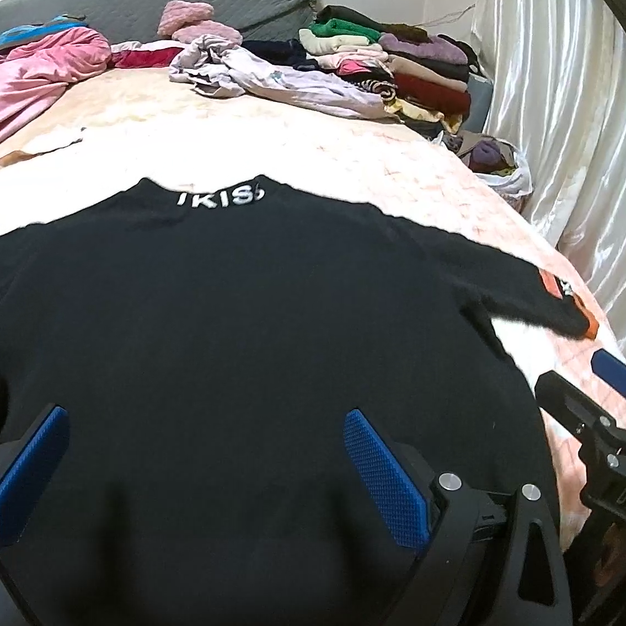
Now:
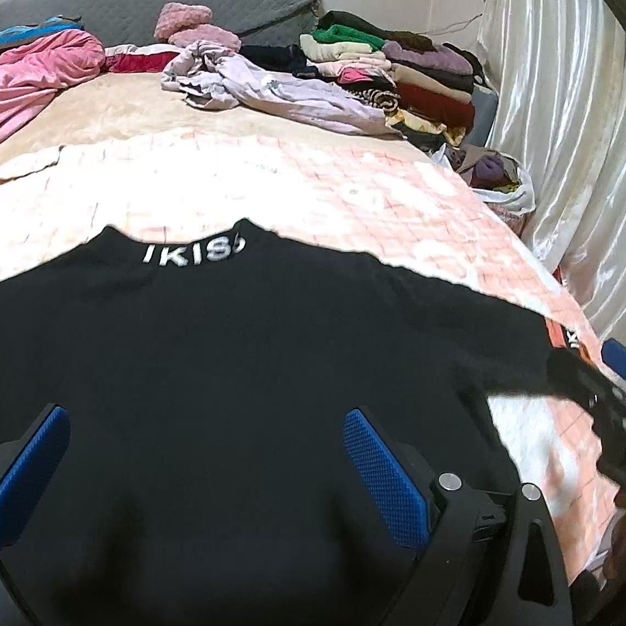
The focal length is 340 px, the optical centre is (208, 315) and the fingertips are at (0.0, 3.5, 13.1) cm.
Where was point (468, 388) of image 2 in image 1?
[468, 302]
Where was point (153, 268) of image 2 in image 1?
[186, 210]
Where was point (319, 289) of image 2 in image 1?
[331, 227]
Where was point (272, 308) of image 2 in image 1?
[292, 238]
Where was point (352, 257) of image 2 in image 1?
[357, 207]
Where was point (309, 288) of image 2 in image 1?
[322, 225]
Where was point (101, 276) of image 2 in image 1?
[142, 215]
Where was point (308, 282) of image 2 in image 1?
[320, 221]
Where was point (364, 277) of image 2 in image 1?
[369, 221]
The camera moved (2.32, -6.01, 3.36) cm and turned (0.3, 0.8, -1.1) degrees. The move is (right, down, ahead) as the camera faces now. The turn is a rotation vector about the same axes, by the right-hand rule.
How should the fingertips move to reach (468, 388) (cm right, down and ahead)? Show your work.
In image 1: (468, 302)
Lens distortion: too large to triangulate
Depth ≈ 19.9 cm
Right of the camera ≈ 19.9 cm
Down from the camera ≈ 5.6 cm
Offset = (right, down, depth) − fingertips = (19.9, 5.6, 19.9) − (0.0, 3.5, 13.1) = (19.9, 2.1, 6.8) cm
If I closed now, would that point be between the fingertips? no
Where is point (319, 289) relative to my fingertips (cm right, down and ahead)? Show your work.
In image 1: (331, 227)
Lens distortion: too large to triangulate
Depth ≈ 27.1 cm
Right of the camera ≈ 9.2 cm
Down from the camera ≈ -2.1 cm
Offset = (right, down, depth) − fingertips = (9.2, -2.1, 27.1) − (0.0, 3.5, 13.1) = (9.2, -5.6, 14.0) cm
If I closed now, would that point be between the fingertips? no
